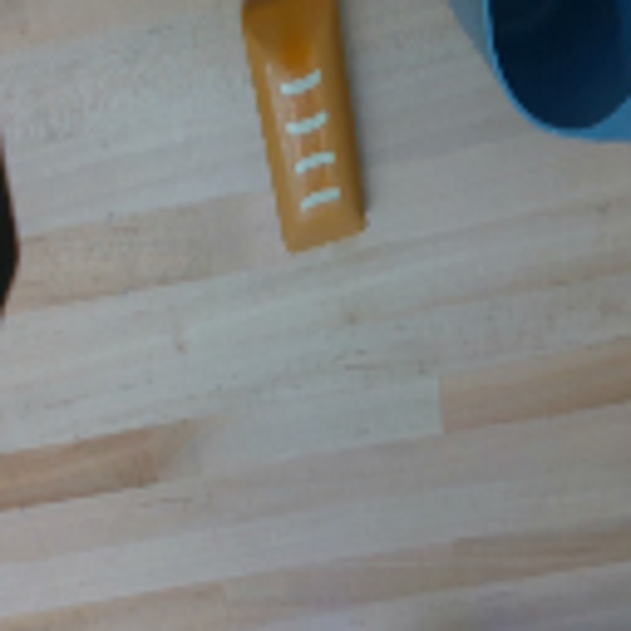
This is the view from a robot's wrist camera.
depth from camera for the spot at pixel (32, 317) Its depth is about 37.9 cm.
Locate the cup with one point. (574, 61)
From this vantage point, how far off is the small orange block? It's 31.0 cm away.
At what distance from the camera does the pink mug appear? The camera can't see the pink mug from here.
